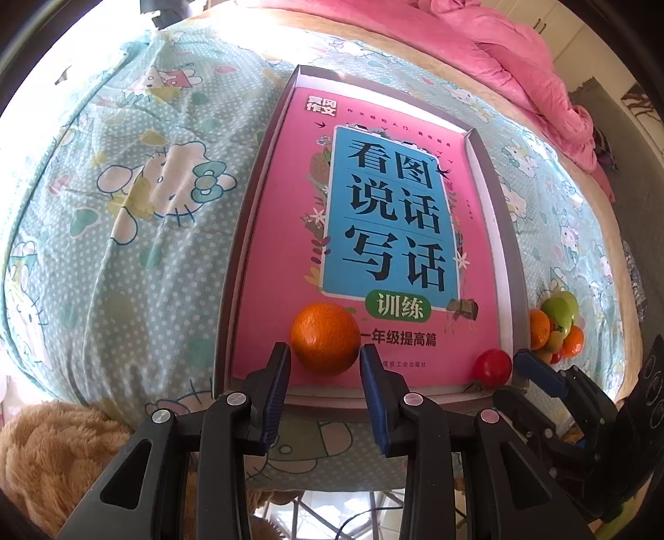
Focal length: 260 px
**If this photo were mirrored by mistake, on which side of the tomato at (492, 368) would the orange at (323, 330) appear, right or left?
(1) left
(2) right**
2

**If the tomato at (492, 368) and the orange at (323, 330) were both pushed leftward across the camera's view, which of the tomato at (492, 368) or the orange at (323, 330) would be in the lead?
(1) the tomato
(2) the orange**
2

